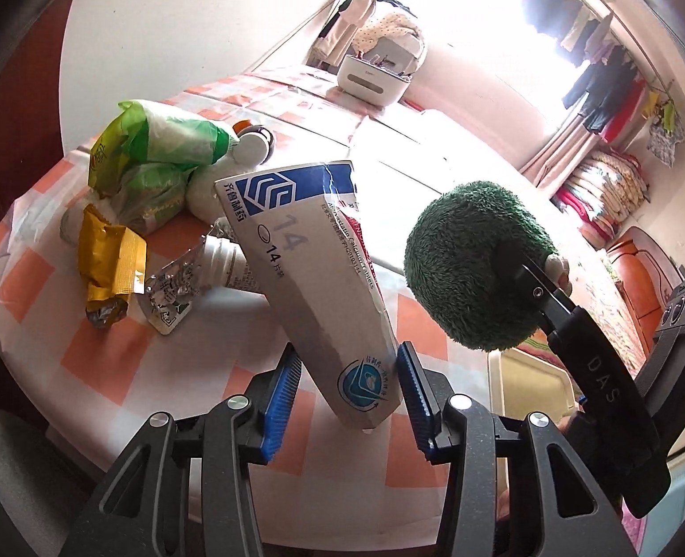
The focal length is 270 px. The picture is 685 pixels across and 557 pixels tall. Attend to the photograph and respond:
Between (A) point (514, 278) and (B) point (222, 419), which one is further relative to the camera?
(A) point (514, 278)

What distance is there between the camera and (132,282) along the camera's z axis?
115 mm

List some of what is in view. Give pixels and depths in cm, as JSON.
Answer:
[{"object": "medicine box", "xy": [309, 277], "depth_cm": 10.6}]

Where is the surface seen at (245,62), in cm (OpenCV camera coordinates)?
(-36.7, -81.0, 73.9)

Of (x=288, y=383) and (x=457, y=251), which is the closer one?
(x=288, y=383)

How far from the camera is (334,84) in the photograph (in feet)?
2.339

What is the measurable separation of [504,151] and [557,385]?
9.210 feet

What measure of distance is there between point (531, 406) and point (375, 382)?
11.06 inches

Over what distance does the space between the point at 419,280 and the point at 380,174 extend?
0.294 metres

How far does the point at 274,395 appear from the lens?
0.082m

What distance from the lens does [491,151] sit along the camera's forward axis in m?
1.171

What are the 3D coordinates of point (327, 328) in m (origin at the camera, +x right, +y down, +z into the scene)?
(-0.006, 0.020, 0.107)

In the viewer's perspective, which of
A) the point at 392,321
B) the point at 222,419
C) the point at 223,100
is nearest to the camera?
the point at 222,419

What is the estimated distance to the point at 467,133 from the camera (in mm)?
1179

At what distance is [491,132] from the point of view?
2.167 m

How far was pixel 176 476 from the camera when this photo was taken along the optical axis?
0.167ft

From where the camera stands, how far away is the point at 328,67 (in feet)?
5.055

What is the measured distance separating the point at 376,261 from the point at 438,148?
58.9 cm
